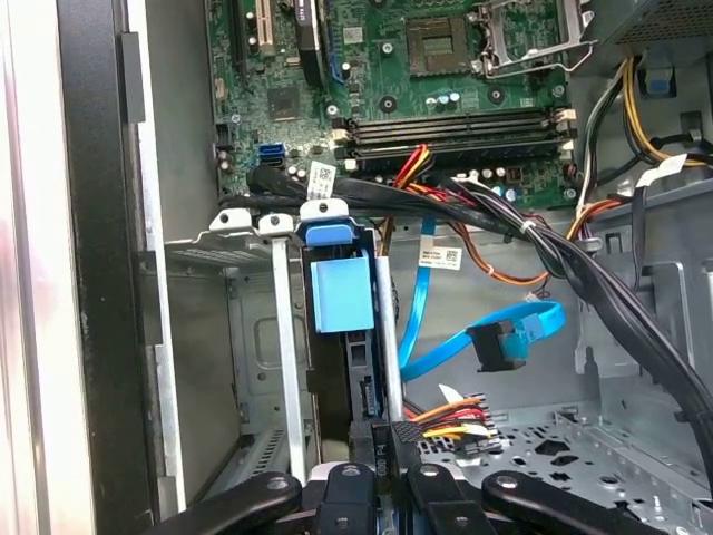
Prompt: Which one is more distant from the lens: the disk @ (341,292) or point (400,279)?
Response: It would be point (400,279).

Prompt: Which one's nearer, point (601,509) or point (447,109)?
Response: The closer one is point (601,509).

Prompt: Which one's nearer, point (101,226) or point (579,152)?
Response: It looks like point (101,226) is nearer.

Prompt: So how far away from us is point (413,134) in this picture in m? No need to be exact.
Response: Maybe 0.30 meters.

